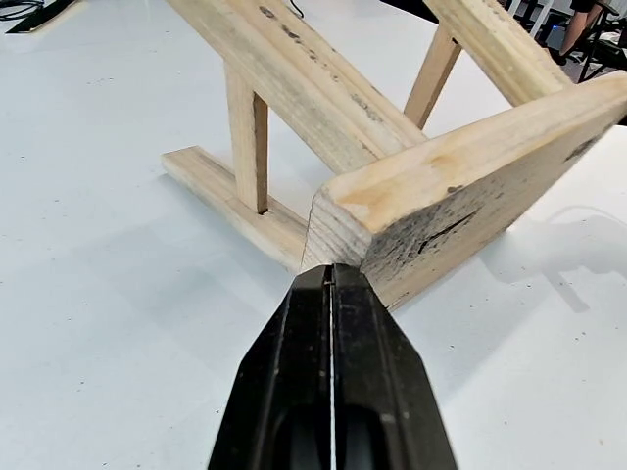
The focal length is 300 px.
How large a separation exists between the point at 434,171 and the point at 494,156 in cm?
2.6

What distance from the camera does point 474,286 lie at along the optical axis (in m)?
0.237

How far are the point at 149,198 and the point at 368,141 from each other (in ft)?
0.707

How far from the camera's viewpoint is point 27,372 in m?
0.158

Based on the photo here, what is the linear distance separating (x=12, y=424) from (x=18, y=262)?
10.8 cm

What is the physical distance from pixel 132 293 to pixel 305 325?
0.575 ft

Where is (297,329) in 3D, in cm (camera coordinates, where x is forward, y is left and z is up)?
(6.6, 0.6, -1.7)

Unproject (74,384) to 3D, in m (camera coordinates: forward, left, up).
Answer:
(0.158, 0.132, -0.069)

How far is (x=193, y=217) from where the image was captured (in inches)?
9.61

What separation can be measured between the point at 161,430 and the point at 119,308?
0.262ft

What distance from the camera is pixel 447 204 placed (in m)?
0.096

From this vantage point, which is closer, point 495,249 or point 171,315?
point 171,315

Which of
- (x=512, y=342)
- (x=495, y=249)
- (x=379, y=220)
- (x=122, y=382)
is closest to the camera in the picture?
(x=379, y=220)

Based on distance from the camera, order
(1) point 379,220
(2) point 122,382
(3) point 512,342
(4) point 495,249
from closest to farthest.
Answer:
(1) point 379,220 < (2) point 122,382 < (3) point 512,342 < (4) point 495,249

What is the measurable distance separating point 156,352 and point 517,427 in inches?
8.50

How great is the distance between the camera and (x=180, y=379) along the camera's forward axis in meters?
0.164

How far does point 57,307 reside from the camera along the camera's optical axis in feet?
0.597

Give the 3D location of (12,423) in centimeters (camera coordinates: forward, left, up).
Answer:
(14.4, 15.5, -8.4)

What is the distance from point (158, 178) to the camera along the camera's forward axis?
268 mm

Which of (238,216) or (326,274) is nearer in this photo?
(326,274)

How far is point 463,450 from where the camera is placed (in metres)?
0.164

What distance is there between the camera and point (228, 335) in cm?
18.3

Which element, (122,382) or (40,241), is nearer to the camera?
(122,382)
